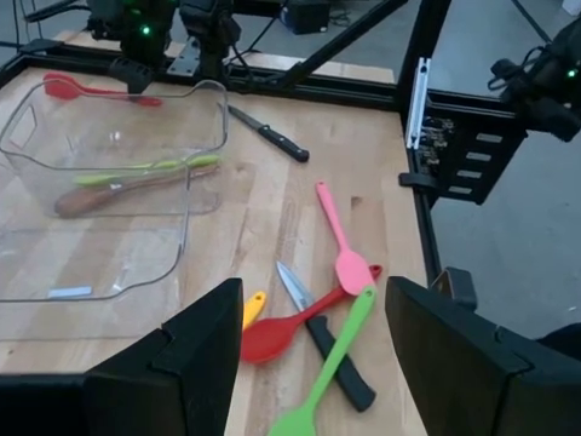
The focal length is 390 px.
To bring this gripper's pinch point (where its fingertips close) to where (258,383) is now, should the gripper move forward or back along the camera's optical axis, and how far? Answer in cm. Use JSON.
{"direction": "forward", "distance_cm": 25.4}

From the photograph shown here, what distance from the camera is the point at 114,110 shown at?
661 mm

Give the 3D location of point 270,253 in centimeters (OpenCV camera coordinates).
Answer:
(-2.5, 4.3, 47.3)

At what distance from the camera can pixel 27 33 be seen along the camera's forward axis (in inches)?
109.56

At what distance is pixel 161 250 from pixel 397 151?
40.2 cm

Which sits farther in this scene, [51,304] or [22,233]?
[22,233]

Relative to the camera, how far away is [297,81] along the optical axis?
72.0 cm

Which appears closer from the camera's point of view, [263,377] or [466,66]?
[263,377]

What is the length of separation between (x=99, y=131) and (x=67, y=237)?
0.744 feet

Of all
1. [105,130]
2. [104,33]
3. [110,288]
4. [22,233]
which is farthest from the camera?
[105,130]

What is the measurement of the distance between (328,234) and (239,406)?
235 millimetres

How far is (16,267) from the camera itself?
1.401 ft

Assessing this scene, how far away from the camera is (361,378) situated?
363 millimetres

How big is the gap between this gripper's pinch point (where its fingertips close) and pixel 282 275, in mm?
342

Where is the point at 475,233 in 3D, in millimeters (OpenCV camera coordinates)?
(804, 67, 1738)

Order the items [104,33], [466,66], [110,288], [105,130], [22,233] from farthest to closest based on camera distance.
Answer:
[466,66], [105,130], [104,33], [22,233], [110,288]

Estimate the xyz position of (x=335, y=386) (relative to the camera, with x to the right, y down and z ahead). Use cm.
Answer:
(4.2, 15.9, 36.8)

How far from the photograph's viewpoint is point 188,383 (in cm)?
6.0

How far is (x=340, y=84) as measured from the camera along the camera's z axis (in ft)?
2.465

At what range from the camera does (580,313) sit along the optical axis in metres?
1.489

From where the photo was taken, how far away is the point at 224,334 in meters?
0.081

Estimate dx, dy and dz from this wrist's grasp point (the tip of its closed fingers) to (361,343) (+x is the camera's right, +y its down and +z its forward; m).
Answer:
(0.066, 0.108, 0.292)

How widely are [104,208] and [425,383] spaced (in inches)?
19.65

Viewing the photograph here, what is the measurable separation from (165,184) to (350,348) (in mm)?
327

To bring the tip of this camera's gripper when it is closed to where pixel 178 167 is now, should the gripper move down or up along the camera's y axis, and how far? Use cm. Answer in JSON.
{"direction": "up", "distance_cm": 9.1}
